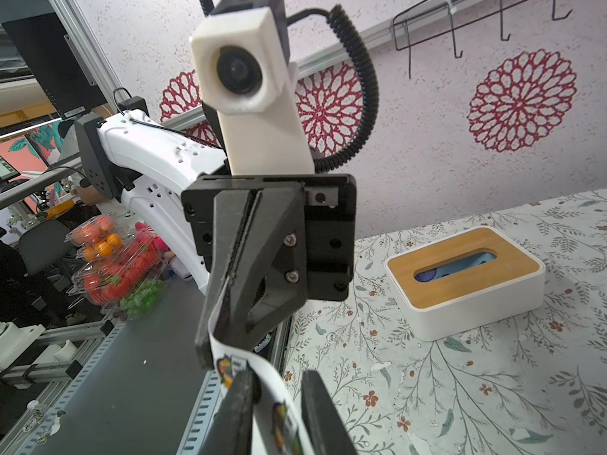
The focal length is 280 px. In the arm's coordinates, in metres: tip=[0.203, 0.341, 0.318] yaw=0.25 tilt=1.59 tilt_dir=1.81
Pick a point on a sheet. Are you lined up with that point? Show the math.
Sheet: pixel (285, 422)
Going straight down, the gripper lands at: (279, 388)
Offset right in the picture ≈ 0.004 m
Offset up in the picture ≈ -0.016 m
Picture right, in the arm's axes = (cos(yaw), sin(yaw)) = (cos(0.25), sin(0.25)) = (0.969, 0.247)
Picture up, in the arm's axes = (-sin(yaw), cos(yaw)) = (-0.247, 0.969)
Move = offset right × picture right + offset up × picture up = 0.004 × (0.969, 0.247) + (-0.016) × (-0.247, 0.969) = (0.008, -0.015) m
New position = tip + move = (0.203, 0.341) + (0.008, -0.015) = (0.211, 0.326) m
Length of the move = √(0.008² + (-0.015)²) = 0.017 m
Lined up (within 0.02 m)? 0.017 < 0.02, so yes
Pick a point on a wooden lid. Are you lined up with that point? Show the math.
Wooden lid: pixel (464, 276)
Going straight down, the gripper lands at: (279, 388)
Offset right in the picture ≈ 0.198 m
Offset up in the picture ≈ 0.275 m
Picture right, in the arm's axes = (cos(yaw), sin(yaw)) = (cos(0.25), sin(0.25)) = (0.969, 0.247)
Picture up, in the arm's axes = (-sin(yaw), cos(yaw)) = (-0.247, 0.969)
Move = offset right × picture right + offset up × picture up = 0.198 × (0.969, 0.247) + 0.275 × (-0.247, 0.969) = (0.124, 0.315) m
New position = tip + move = (0.203, 0.341) + (0.124, 0.315) = (0.327, 0.656) m
Length of the move = √(0.124² + 0.315²) = 0.339 m
Lined up (within 0.02 m)? 0.339 ≥ 0.02, so no
